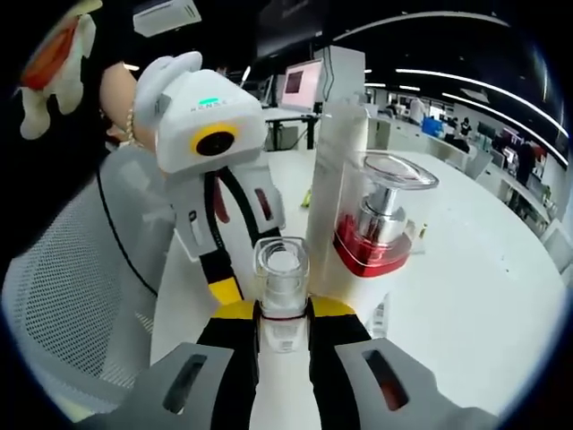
**How far does the point at x=410, y=124 lie from the point of view of this shot?**
101.5 in

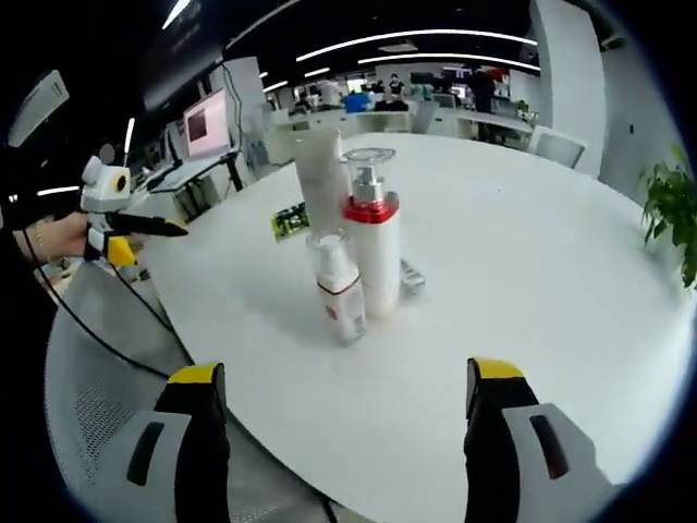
**How far does the tall white tube at x=318, y=185 lie from the point of view of this shot?**
7.4 in

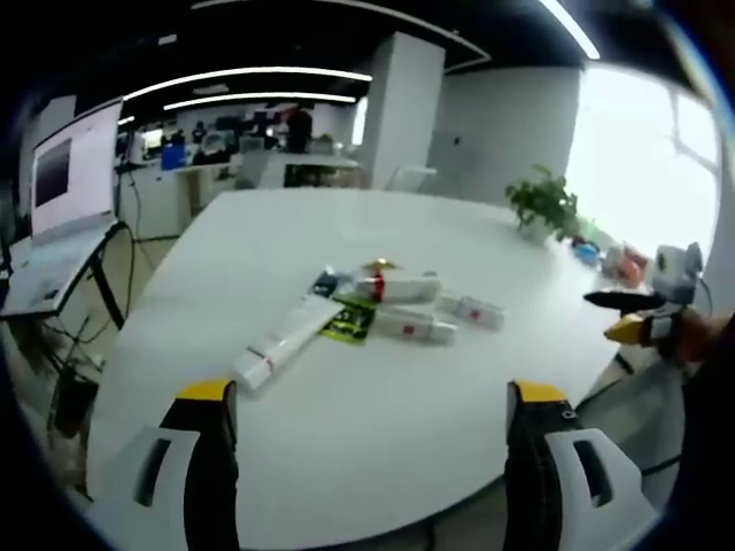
**How far does the potted plant at x=548, y=203 lie from the point of view of this shot?**
31.1 in

